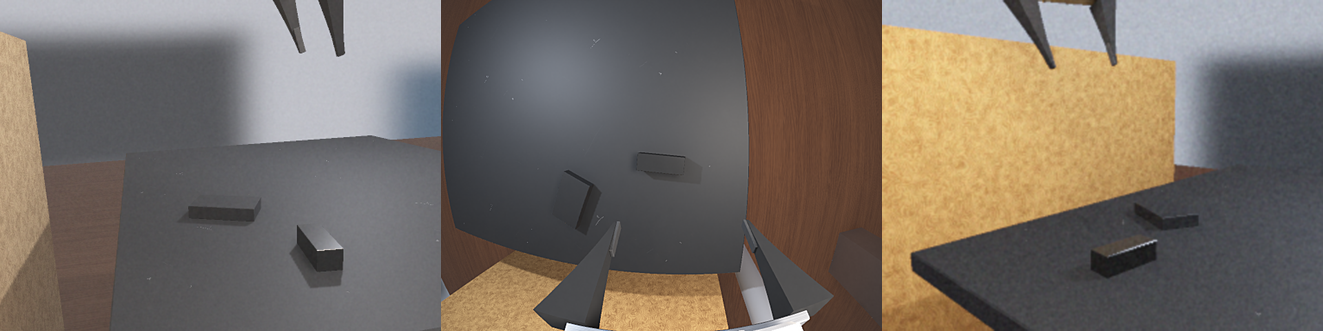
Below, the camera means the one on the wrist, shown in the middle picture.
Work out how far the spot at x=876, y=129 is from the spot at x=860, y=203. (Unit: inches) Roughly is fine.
22 inches
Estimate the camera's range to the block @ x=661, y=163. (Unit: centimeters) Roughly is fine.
36 centimeters
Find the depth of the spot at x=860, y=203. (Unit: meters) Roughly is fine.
0.97 meters
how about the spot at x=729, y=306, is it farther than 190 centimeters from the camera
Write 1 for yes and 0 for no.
0
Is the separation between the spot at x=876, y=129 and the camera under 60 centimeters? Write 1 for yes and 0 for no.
0
